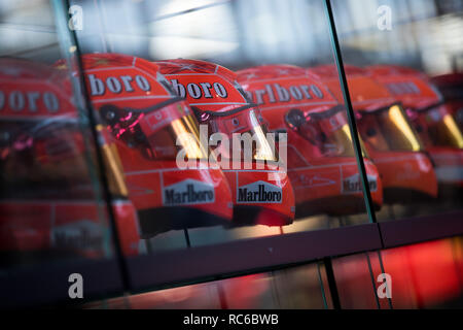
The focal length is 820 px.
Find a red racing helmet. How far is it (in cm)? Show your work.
Position in the image: (156, 144)
Edge pixels: (105, 54), (200, 225)
Span in the image = √((200 − 105)² + (225 − 54)²) = 196 px
Physical span ≈ 29.0 cm
Depth = focal length × physical span ÷ span in the image = 820 × 29.0 ÷ 196 = 121.3 cm
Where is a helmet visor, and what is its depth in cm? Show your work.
Position in the image: (156, 130)
Edge pixels: (102, 118), (205, 146)
Span in the image = √((205 − 102)² + (146 − 118)²) = 107 px
Physical span ≈ 16.0 cm
Depth = focal length × physical span ÷ span in the image = 820 × 16.0 ÷ 107 = 122.6 cm
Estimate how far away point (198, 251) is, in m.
1.072
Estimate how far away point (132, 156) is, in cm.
120.2
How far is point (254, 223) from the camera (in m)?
1.316
